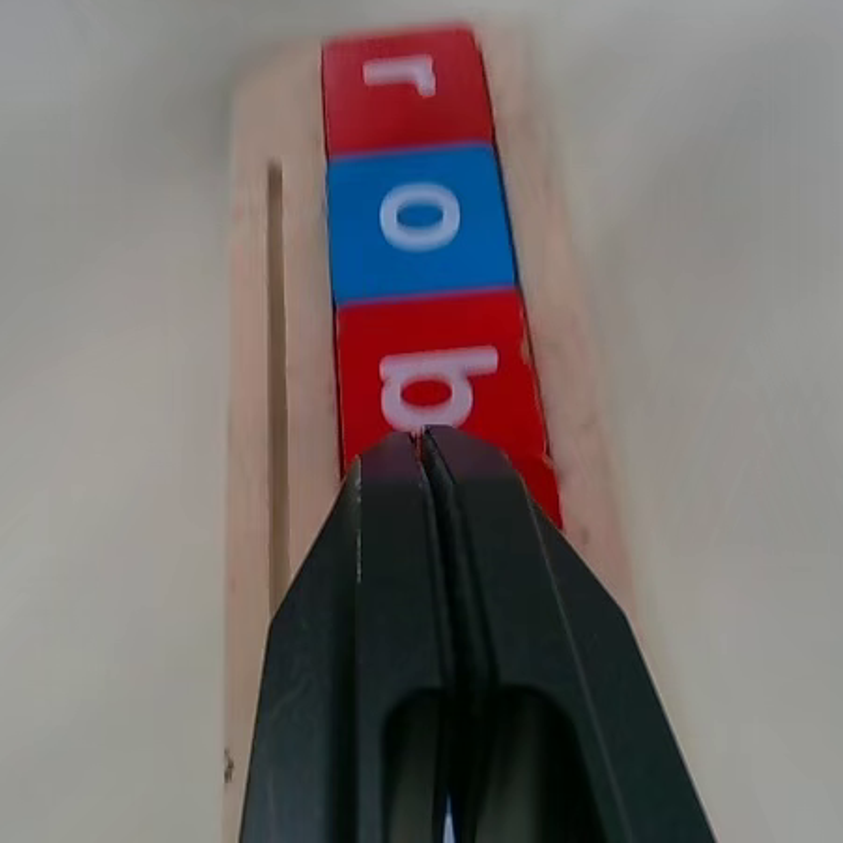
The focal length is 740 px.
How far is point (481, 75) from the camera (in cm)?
14.2
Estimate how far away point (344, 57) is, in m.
0.146
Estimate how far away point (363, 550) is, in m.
0.067
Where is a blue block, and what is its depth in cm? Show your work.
Pixel: (419, 225)
Opposite edges: (330, 231), (504, 213)
Apparent span = √((504 - 330)² + (231 - 213)²) = 175 px
Actual span ≈ 3.1 cm
Depth = focal length × actual span / apparent span = 740 × 3.1 / 175 = 13.1 cm
